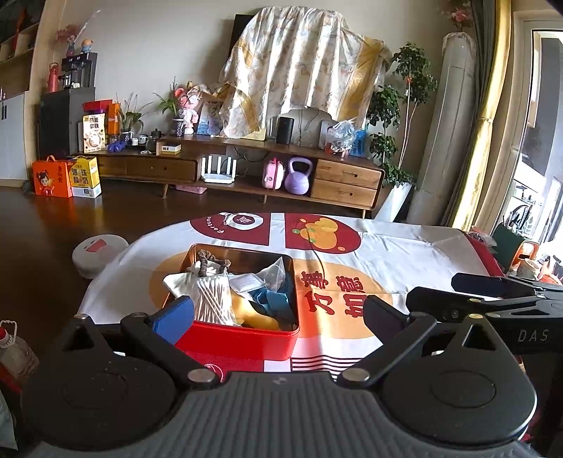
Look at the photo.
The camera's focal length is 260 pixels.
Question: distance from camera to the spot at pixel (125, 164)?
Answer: 172.4 centimeters.

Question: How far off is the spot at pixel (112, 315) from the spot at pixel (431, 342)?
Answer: 42.1 centimeters.

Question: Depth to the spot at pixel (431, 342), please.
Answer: 7.6 centimeters.

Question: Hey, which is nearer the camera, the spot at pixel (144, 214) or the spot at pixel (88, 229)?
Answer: The spot at pixel (88, 229).

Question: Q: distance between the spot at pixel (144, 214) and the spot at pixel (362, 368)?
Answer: 184.0 centimeters.

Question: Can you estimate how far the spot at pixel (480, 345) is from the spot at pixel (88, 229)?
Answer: 184.7 centimeters.

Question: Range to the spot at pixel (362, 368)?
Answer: 6.1 centimeters.

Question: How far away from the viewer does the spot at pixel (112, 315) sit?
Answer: 34.1 centimeters.

